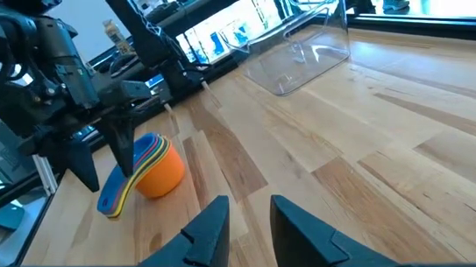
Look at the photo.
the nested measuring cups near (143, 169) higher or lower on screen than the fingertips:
higher
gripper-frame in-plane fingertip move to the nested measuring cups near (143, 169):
left 0.121 meters, then down 0.089 meters
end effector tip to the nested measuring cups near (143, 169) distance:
0.292 meters
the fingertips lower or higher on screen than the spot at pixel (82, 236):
higher
